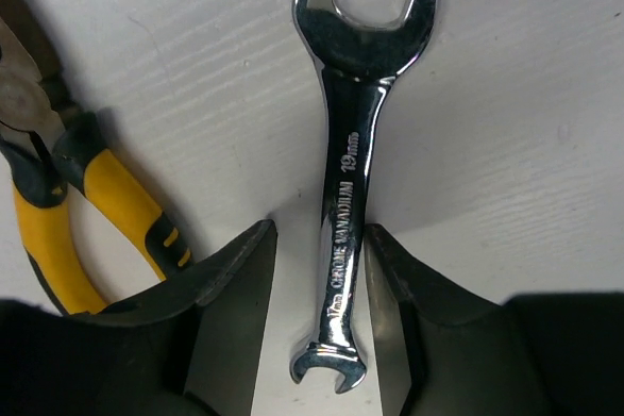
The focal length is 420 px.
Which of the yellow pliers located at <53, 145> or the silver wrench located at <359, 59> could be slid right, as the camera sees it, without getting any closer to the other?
the silver wrench
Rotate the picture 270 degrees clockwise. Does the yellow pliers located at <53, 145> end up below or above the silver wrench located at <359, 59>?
below
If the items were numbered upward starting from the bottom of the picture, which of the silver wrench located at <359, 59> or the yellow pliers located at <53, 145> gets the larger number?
the silver wrench
